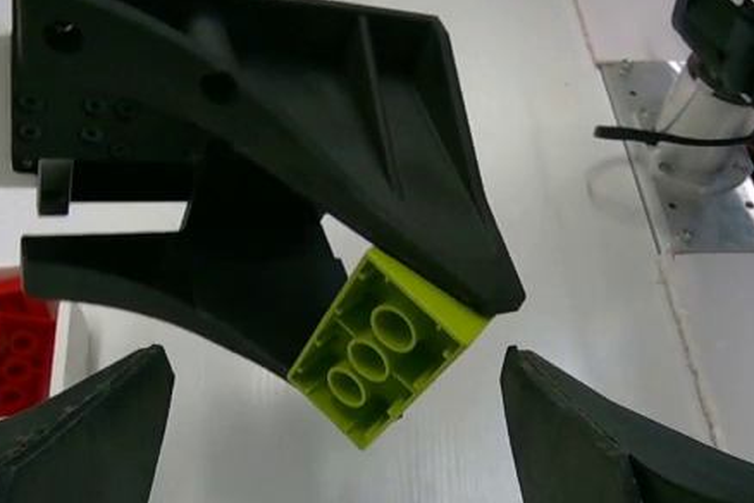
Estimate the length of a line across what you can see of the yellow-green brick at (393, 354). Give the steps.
Actual span ≈ 3.1 cm
Edges: (335, 299), (426, 386)
Span in pixels = √((426 - 335)² + (386 - 299)²) = 126 px
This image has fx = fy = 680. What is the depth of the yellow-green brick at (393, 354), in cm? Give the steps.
Depth = focal length × actual span / span in pixels = 680 × 3.1 / 126 = 16.7 cm
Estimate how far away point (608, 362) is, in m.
0.440
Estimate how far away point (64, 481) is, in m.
0.099
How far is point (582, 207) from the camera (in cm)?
50.9
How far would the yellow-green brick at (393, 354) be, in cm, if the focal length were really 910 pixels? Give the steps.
Depth = focal length × actual span / span in pixels = 910 × 3.1 / 126 = 22.4 cm
